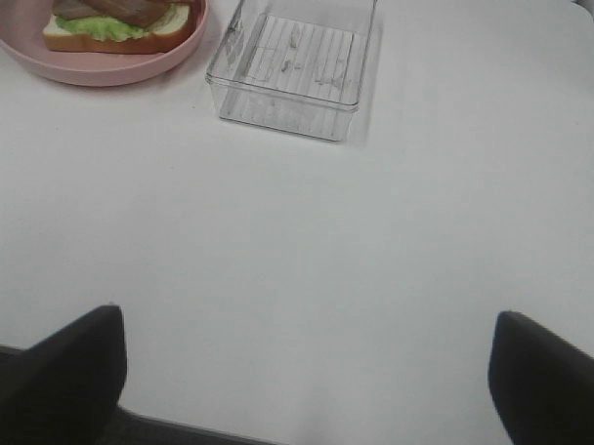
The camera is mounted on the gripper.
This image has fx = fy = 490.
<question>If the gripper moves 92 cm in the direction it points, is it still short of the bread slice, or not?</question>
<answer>No</answer>
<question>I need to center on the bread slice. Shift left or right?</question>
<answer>The bread slice? left.</answer>
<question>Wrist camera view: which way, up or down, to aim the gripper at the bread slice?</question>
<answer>Needs to go up.</answer>
